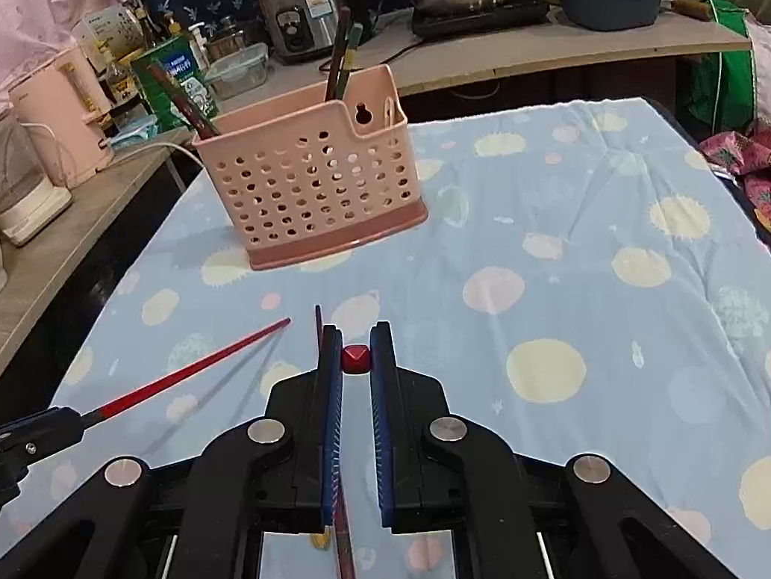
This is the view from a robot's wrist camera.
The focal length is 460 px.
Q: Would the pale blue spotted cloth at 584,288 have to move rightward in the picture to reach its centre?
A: no
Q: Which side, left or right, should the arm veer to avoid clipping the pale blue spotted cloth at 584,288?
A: left
